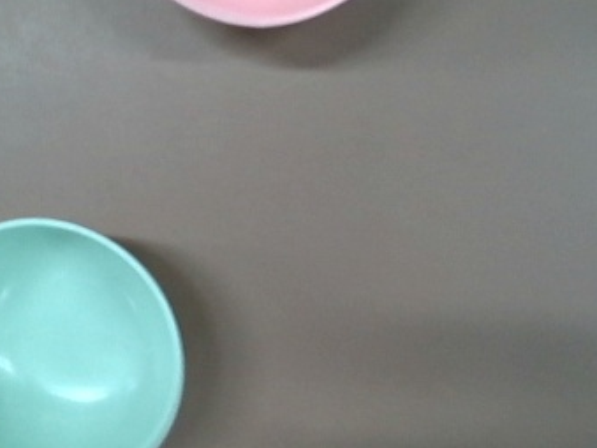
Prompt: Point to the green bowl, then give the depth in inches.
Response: x=46, y=357, 14 inches

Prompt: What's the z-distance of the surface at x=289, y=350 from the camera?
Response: ~14 inches

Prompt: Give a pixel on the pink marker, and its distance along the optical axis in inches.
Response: pink marker not found

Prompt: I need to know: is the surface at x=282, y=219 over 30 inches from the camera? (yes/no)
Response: no

